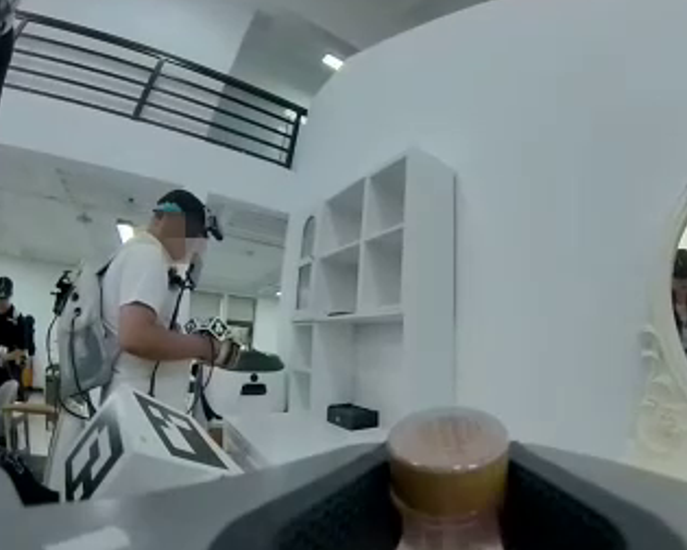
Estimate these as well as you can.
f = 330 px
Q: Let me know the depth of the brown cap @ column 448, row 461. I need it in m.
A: Somewhere near 0.080 m.
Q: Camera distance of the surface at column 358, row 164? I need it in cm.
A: Looks like 210.8 cm.
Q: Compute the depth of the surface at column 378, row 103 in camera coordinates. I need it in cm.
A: The surface at column 378, row 103 sits about 206.2 cm away.
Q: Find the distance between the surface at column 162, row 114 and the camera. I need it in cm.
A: Maybe 326.9 cm.
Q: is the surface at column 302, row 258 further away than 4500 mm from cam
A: no
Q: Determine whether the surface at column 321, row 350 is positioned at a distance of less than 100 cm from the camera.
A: no
